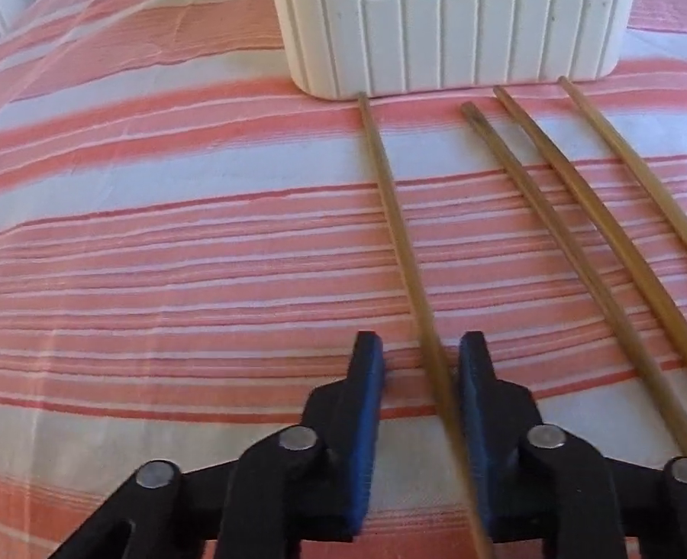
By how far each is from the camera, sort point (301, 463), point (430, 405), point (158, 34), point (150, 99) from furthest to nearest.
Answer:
1. point (158, 34)
2. point (150, 99)
3. point (430, 405)
4. point (301, 463)

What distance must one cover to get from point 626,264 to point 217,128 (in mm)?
169

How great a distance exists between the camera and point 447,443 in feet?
0.37

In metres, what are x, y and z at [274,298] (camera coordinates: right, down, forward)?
(-0.021, 0.006, 0.144)

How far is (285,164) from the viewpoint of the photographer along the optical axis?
17.5 centimetres

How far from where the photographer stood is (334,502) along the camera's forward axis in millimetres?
72

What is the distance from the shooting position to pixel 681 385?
0.346ft

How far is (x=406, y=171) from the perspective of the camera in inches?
6.43

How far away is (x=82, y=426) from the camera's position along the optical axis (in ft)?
0.42

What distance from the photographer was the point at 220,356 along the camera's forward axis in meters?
0.14

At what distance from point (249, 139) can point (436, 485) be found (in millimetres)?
146

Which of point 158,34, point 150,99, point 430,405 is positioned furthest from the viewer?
point 158,34

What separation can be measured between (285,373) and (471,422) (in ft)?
0.18

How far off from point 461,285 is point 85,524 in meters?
0.12

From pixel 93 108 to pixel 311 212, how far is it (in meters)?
0.16

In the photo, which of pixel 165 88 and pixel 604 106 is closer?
pixel 604 106

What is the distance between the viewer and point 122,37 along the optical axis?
0.27 metres

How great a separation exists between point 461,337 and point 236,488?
0.256ft

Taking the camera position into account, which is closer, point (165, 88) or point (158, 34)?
point (165, 88)

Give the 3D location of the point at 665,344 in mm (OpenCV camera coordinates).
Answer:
(91, 21, 112)

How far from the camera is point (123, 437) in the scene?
0.13m

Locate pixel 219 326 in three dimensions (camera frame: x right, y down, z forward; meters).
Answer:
(-0.038, 0.015, 0.142)

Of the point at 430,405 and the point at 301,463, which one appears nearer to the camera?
the point at 301,463
